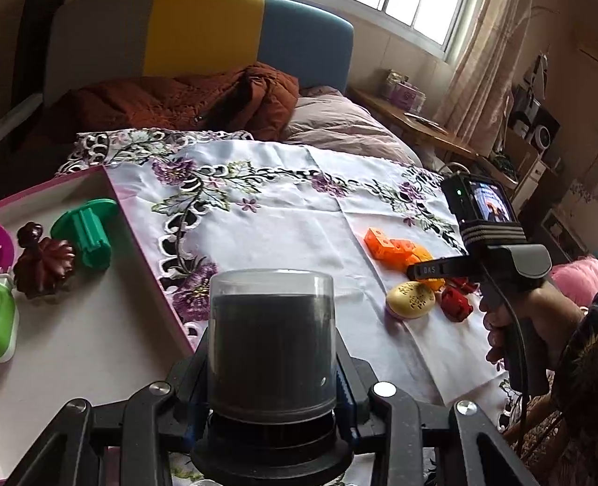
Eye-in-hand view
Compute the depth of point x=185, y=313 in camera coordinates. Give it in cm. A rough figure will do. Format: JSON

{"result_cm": 22}

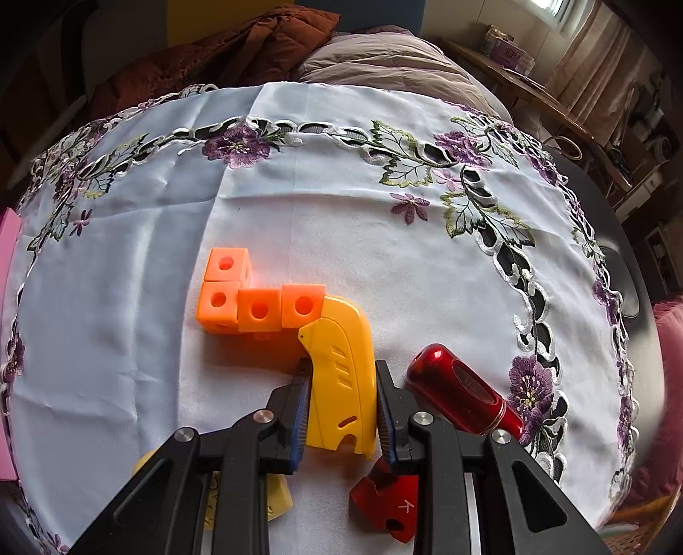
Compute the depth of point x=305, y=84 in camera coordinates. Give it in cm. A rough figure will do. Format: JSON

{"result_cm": 23}

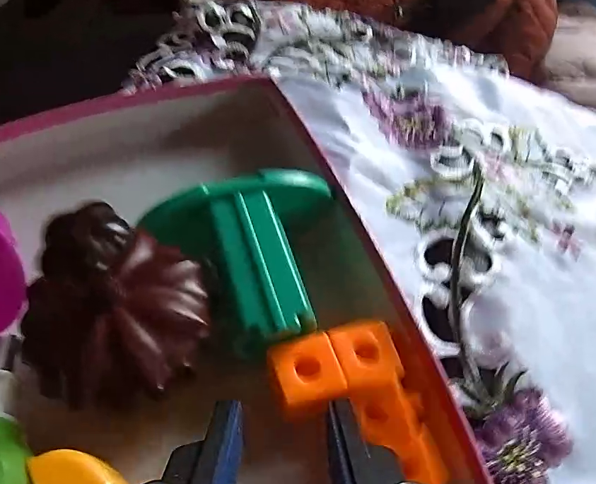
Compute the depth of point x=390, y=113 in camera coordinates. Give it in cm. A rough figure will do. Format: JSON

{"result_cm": 27}

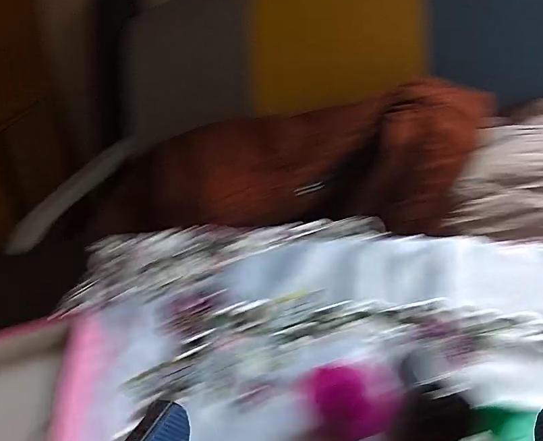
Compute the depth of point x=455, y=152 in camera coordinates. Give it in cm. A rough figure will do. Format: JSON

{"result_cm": 59}

